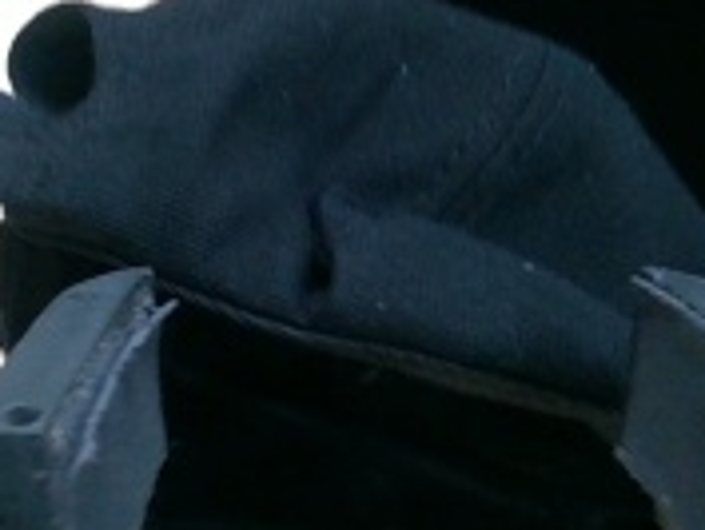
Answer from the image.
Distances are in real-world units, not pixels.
Question: How much distance lies between pixel column 376, row 288 and pixel column 603, row 348, point to point? No need to be exact.
Answer: The Euclidean distance from pixel column 376, row 288 to pixel column 603, row 348 measures 35 millimetres.

Question: How far from the camera would you say pixel column 244, row 53 is? No need to be exact.
Answer: Along the camera's viewing axis, pixel column 244, row 53 is 108 millimetres out.

Question: What's the range from the camera to pixel column 583, row 284? No need to be exact.
Answer: Relative to the camera, pixel column 583, row 284 sits at a depth of 132 millimetres.

Question: Find which of pixel column 85, row 440 and pixel column 603, row 348 lies farther from the camera.
Answer: Given pixel column 85, row 440 and pixel column 603, row 348, the farther one from the lens is pixel column 603, row 348.

Question: Where along the depth axis is pixel column 376, row 288, counting from the camera? No need to be exact.
Answer: The distance between the lens and pixel column 376, row 288 is 108 millimetres.

